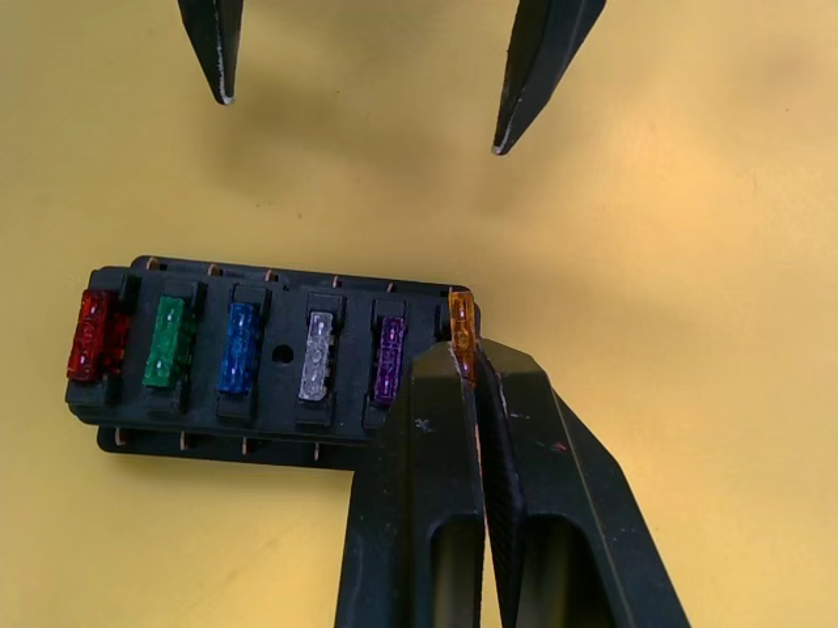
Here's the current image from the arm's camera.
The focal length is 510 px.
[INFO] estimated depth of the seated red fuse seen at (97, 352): 10.2 cm
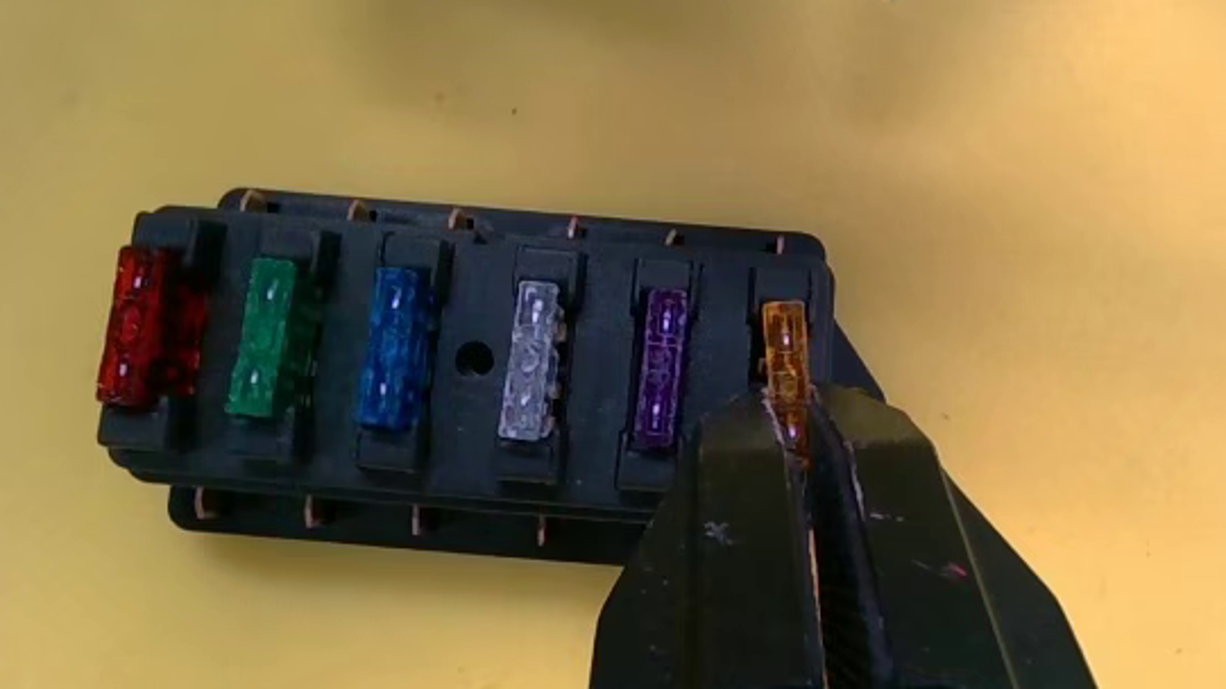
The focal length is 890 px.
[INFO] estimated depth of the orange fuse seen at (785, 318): 10.5 cm
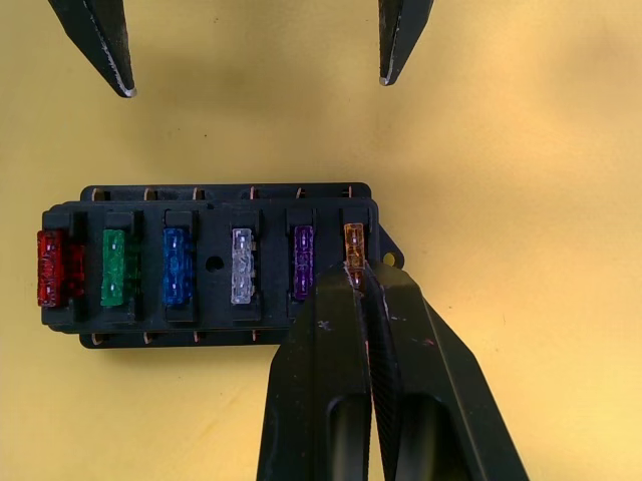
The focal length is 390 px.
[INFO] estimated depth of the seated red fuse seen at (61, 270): 9.4 cm
